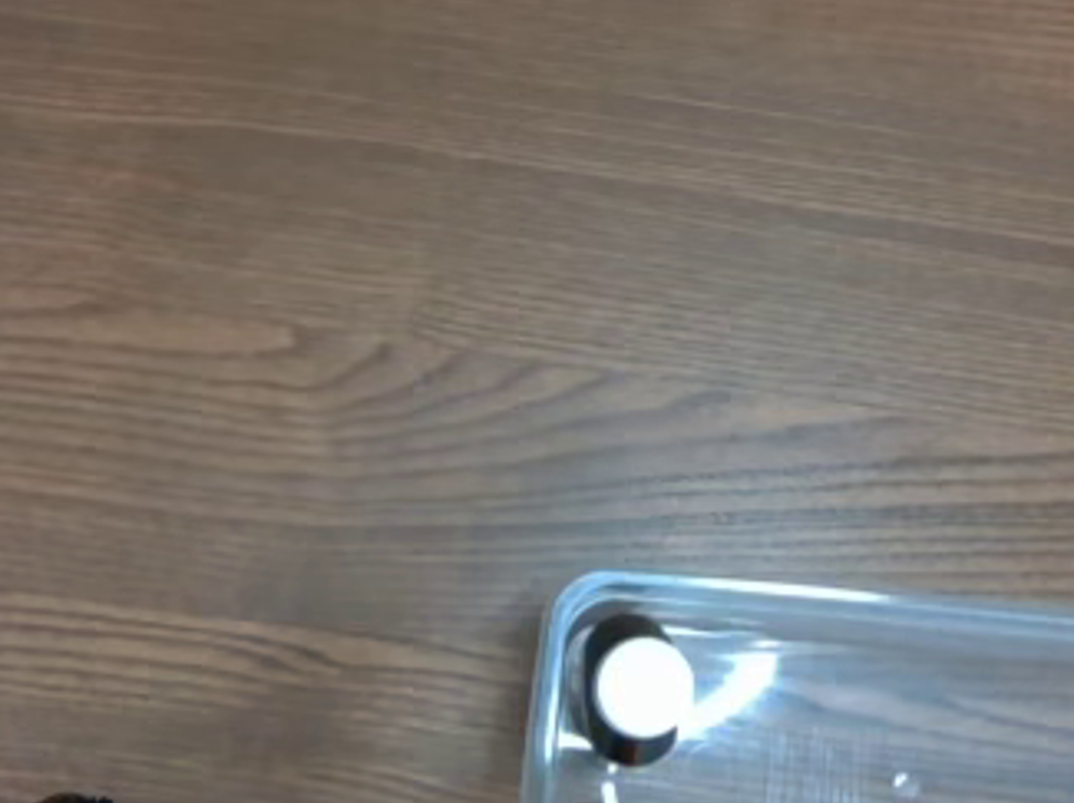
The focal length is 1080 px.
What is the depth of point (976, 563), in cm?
46.8
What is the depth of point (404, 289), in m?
0.460
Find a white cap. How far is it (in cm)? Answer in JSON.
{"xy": [642, 672], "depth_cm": 32.4}
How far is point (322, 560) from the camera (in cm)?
43.2
